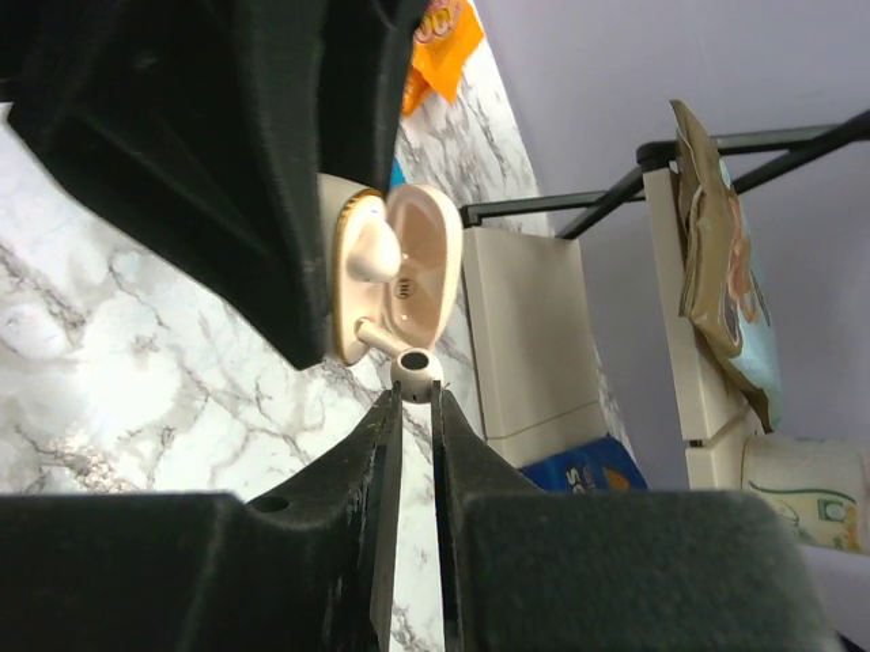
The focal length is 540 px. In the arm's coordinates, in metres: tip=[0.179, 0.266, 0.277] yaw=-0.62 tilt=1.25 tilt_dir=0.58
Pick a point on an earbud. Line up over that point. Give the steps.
Earbud: at (375, 251)
Going straight down, the gripper lands at: (416, 399)
Offset right in the picture: about -0.026 m
Offset up in the picture: about 0.033 m
Picture right, in the arm's axes = (cos(yaw), sin(yaw)) = (cos(-0.62), sin(-0.62)) = (0.814, -0.581)
Picture up, in the arm's axes = (-sin(yaw), cos(yaw)) = (0.581, 0.814)
Move = offset right * picture right + offset up * picture up = -0.026 * (0.814, -0.581) + 0.033 * (0.581, 0.814) = (-0.002, 0.042) m
Goal = tip + move = (0.179, 0.266) + (-0.002, 0.042) = (0.177, 0.308) m
Distance to move = sqrt((-0.002)^2 + 0.042^2) = 0.042 m
Lined up already (within 0.02 m)? 0.042 >= 0.02, so no
